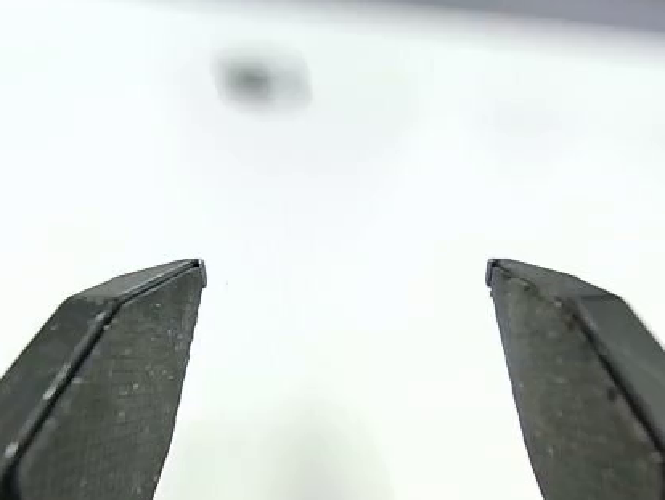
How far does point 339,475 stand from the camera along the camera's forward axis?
0.144 metres

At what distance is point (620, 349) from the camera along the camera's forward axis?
0.198 feet

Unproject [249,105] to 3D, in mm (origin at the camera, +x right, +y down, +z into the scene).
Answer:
(-46, -81, 276)

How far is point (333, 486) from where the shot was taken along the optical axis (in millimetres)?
142

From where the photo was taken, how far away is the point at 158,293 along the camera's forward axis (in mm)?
84

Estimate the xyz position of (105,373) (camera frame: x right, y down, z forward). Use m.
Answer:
(-0.030, 0.016, 0.066)

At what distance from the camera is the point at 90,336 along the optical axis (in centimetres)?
6.5

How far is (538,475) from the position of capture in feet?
0.249

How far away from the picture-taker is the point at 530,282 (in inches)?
3.23

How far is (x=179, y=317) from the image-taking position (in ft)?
0.310

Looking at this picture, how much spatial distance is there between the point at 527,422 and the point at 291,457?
0.281 ft

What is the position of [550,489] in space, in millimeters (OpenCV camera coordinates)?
(32, 35, 72)

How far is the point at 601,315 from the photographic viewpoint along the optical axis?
66 millimetres
